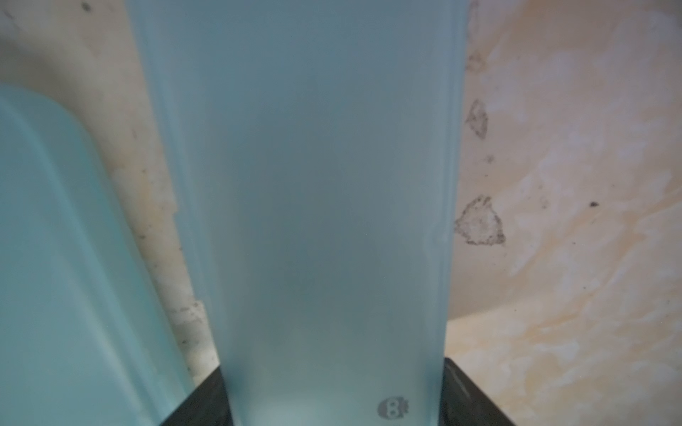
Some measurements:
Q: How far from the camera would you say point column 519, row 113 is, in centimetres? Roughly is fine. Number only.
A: 8
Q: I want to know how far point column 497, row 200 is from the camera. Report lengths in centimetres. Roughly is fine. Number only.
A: 9
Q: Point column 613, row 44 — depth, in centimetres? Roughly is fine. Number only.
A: 8
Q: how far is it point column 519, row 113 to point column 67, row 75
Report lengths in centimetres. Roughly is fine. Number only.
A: 14
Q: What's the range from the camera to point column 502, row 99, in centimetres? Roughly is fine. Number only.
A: 8
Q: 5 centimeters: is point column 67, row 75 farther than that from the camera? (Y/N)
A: Y
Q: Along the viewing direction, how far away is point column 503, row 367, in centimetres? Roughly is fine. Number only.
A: 12
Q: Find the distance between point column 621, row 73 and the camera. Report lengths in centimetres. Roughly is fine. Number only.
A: 8
